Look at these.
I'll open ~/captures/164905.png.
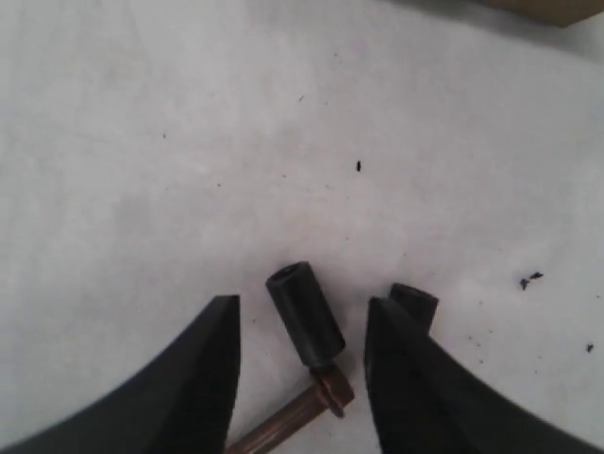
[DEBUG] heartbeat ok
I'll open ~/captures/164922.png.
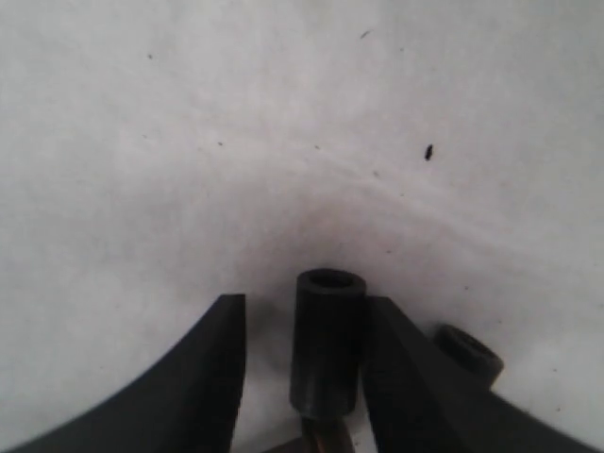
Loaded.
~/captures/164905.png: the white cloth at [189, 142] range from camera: 176 millimetres
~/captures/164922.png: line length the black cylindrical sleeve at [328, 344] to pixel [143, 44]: 86 millimetres
